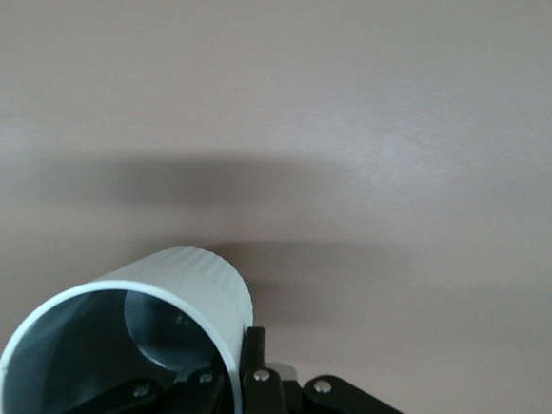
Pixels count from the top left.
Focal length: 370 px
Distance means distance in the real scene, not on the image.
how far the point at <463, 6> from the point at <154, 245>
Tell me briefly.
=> Close to 22.5 centimetres.
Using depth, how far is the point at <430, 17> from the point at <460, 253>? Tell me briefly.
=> Close to 13.7 centimetres.
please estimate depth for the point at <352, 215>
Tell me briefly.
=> Looks like 22.2 centimetres.
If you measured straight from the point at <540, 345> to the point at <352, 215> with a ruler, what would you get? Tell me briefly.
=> 14.2 centimetres or so.
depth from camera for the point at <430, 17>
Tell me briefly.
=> I'd say 20.7 centimetres.
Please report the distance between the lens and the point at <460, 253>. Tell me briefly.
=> 22.2 centimetres, roughly.
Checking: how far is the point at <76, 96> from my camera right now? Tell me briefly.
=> Depth: 21.8 centimetres.
